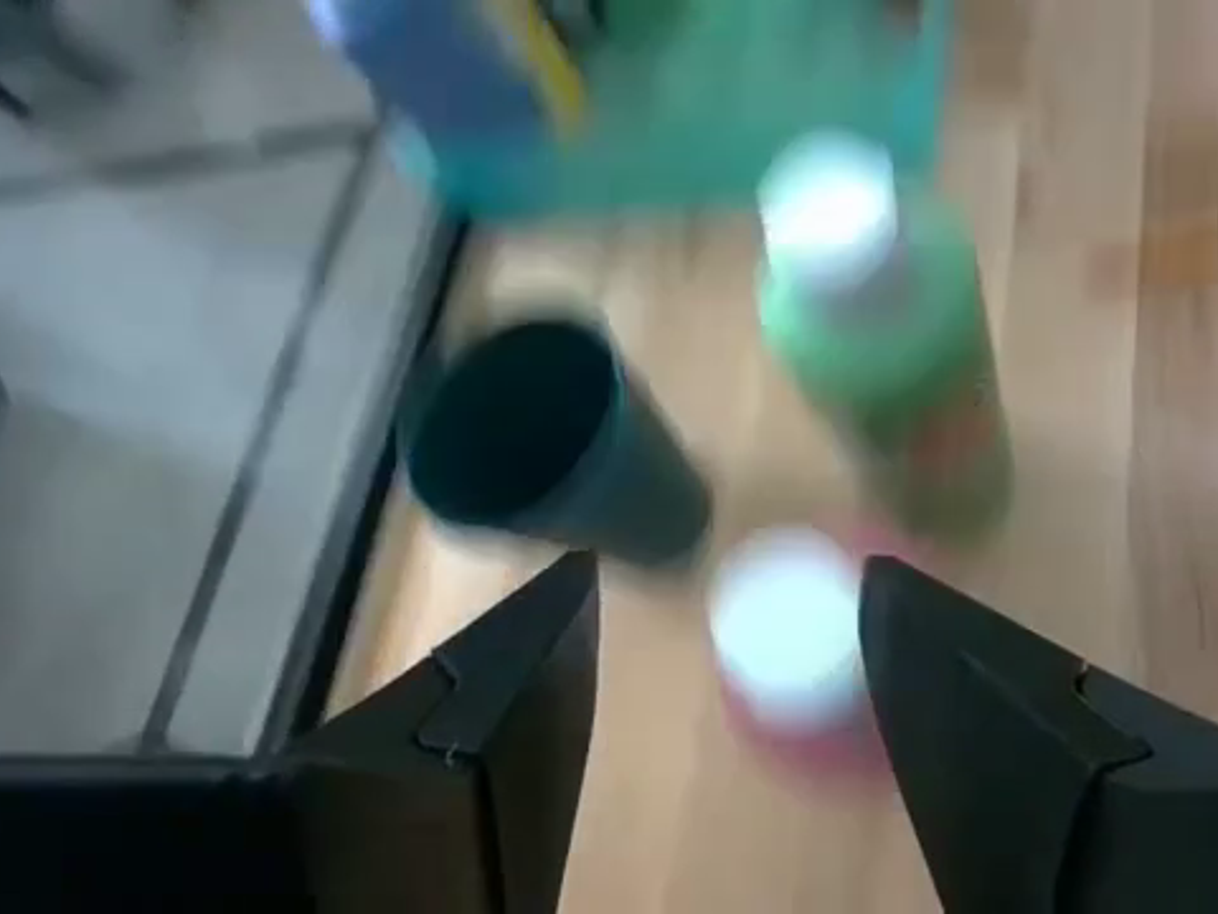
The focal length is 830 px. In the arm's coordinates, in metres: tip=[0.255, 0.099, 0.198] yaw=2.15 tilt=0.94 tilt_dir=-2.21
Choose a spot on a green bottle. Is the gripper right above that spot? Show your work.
Green bottle: at (879, 341)
Spot straight below the gripper: (796, 662)
Gap right in the picture ≈ 0.020 m
Gap up in the picture ≈ 0.072 m
Picture right, in the arm's axes = (cos(yaw), sin(yaw)) = (cos(2.15), sin(2.15)) = (-0.547, 0.837)
Picture up, in the arm's axes = (-sin(yaw), cos(yaw)) = (-0.837, -0.547)
Move = gap right × picture right + gap up × picture up = 0.020 × (-0.547, 0.837) + 0.072 × (-0.837, -0.547) = (-0.071, -0.023) m
New position = tip + move = (0.255, 0.099) + (-0.071, -0.023) = (0.184, 0.076) m
Length of the move = √((-0.071)² + (-0.023)²) = 0.075 m
Lined up (within 0.02 m)? 0.075 ≥ 0.02, so no
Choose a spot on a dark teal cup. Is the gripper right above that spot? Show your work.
Dark teal cup: at (544, 458)
Spot straight below the gripper: (796, 662)
Gap right in the picture ≈ -0.121 m
Gap up in the picture ≈ 0.121 m
Picture right, in the arm's axes = (cos(yaw), sin(yaw)) = (cos(2.15), sin(2.15)) = (-0.547, 0.837)
Picture up, in the arm's axes = (-sin(yaw), cos(yaw)) = (-0.837, -0.547)
Move = gap right × picture right + gap up × picture up = -0.121 × (-0.547, 0.837) + 0.121 × (-0.837, -0.547) = (-0.035, -0.167) m
New position = tip + move = (0.255, 0.099) + (-0.035, -0.167) = (0.220, -0.068) m
Length of the move = √((-0.035)² + (-0.167)²) = 0.171 m
Lined up (within 0.02 m)? 0.171 ≥ 0.02, so no
